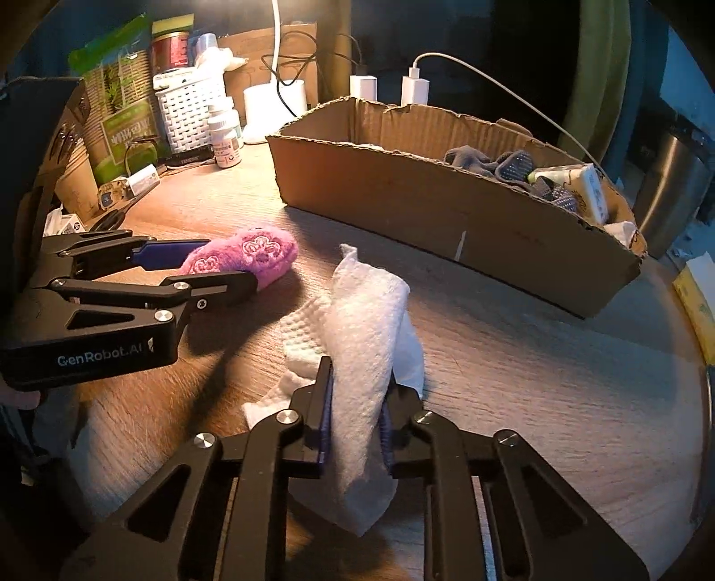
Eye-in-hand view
The distance between the lens and point (207, 423) is 0.112 meters.
Point (389, 493) lies at roughly 0.084 meters from the camera.
From the camera's viewpoint, the closer of point (489, 386) and point (410, 407) is point (410, 407).
The distance between the camera and point (543, 258) comes out to 0.129 meters.
